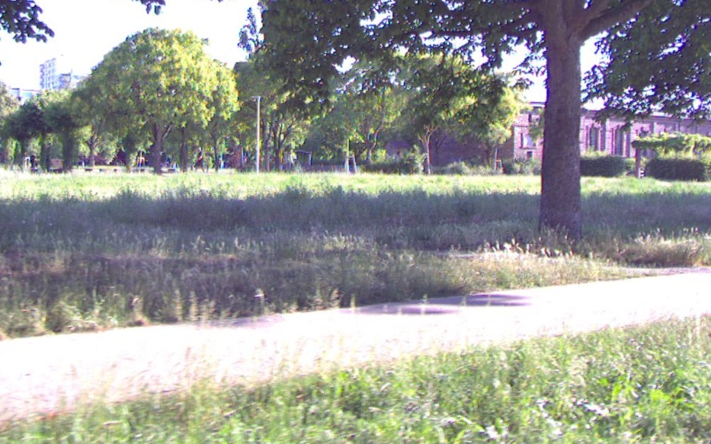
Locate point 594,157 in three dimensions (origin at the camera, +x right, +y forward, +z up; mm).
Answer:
(20305, 70582, 5610)

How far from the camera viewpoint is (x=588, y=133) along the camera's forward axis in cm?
8129

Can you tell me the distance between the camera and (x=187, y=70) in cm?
4061

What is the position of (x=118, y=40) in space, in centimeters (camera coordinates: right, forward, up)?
(-1268, 3829, 934)

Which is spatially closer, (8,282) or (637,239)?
(8,282)

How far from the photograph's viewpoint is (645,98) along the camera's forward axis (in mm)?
20513

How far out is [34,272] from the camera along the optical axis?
266 inches

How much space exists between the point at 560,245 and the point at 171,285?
6968 mm

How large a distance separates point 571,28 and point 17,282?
996 centimetres

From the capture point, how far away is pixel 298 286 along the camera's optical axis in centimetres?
732

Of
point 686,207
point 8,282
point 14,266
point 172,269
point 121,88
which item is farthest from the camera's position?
point 121,88

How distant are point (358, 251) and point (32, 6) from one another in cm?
532

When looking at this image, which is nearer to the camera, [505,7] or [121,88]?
[505,7]

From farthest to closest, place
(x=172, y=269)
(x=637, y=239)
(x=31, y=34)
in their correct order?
(x=637, y=239) > (x=31, y=34) > (x=172, y=269)

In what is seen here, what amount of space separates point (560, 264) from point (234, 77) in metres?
36.0

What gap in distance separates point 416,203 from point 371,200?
1.93 meters

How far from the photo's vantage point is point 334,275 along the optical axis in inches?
305

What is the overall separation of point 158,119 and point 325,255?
35.1 m

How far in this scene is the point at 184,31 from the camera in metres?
39.7

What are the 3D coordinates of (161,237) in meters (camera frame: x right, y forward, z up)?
(-2.44, 9.24, -0.20)

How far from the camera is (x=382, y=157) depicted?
184 feet

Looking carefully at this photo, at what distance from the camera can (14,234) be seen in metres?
8.71

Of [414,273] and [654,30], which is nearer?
[414,273]
